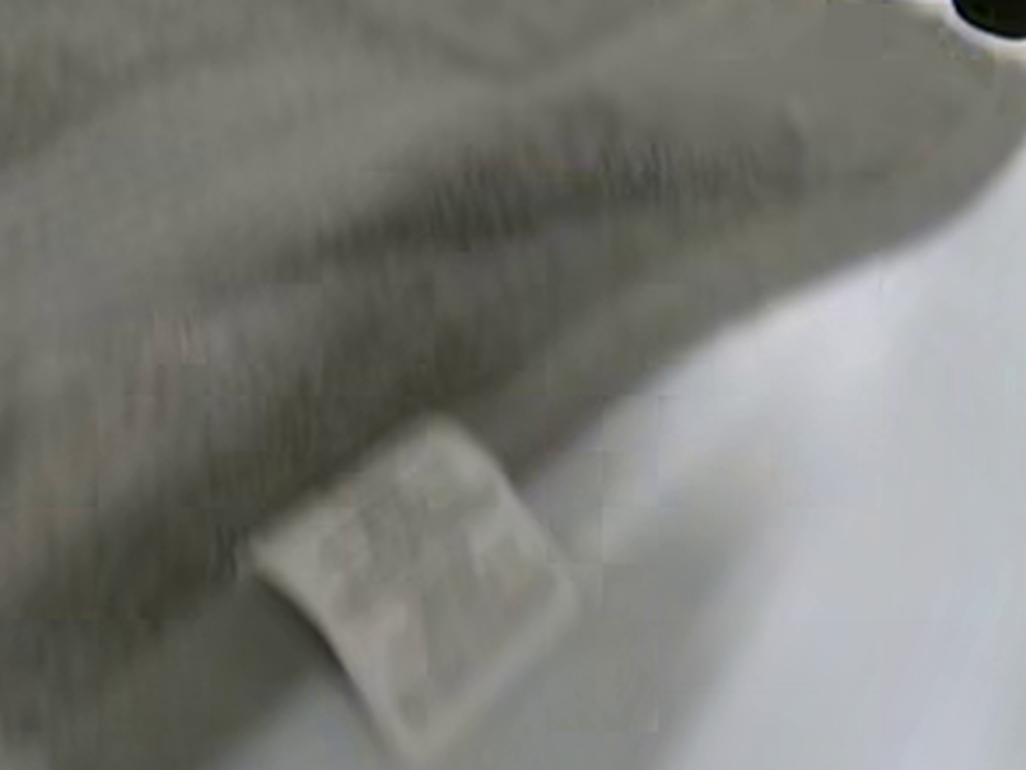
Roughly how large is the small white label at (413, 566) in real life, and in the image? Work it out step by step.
Real size ≈ 4.1 cm
Edges: (348, 481), (505, 687)
Apparent size = √((505 - 348)² + (687 - 481)²) = 259 px
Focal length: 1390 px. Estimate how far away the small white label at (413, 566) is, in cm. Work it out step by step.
Depth = focal length × real size / apparent size = 1390 × 4.1 / 259 = 22.0 cm
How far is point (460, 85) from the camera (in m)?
0.310
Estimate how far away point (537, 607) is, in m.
0.223
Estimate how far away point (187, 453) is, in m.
0.218
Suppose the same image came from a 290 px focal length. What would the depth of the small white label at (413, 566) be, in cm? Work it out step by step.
Depth = focal length × real size / apparent size = 290 × 4.1 / 259 = 4.6 cm
